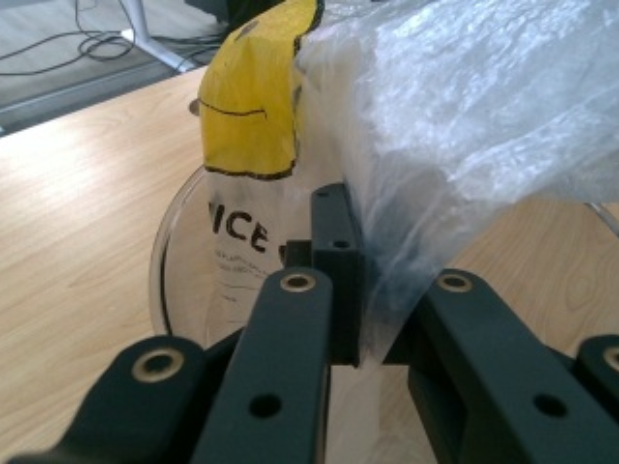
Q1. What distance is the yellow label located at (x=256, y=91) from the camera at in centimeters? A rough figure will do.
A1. 13

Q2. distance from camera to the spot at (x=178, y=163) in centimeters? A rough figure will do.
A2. 41

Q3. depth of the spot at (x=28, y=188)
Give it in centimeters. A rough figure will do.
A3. 37

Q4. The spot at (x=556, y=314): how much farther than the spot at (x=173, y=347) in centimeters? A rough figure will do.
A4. 25

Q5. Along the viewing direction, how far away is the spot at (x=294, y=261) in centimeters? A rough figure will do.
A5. 10

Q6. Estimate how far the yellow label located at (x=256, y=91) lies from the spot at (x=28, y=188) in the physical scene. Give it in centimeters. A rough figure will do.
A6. 33

